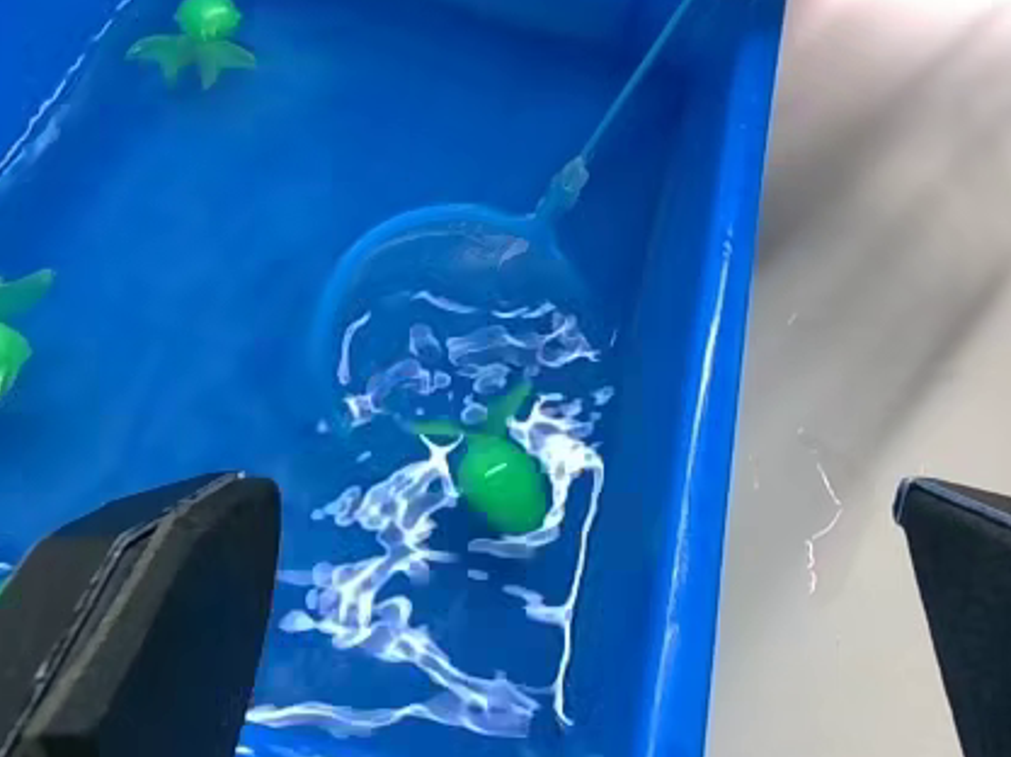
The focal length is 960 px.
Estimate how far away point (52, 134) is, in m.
0.211
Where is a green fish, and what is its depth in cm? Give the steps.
Location: (207, 15)
Edges: (167, 79), (239, 14)
Apparent size = √((239 - 167)² + (79 - 14)²) = 97 px
Actual size ≈ 2.6 cm
Distance = focal length · actual size / apparent size = 960 · 2.6 / 97 = 25.7 cm
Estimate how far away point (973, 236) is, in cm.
30.3
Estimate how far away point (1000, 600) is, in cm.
7.9
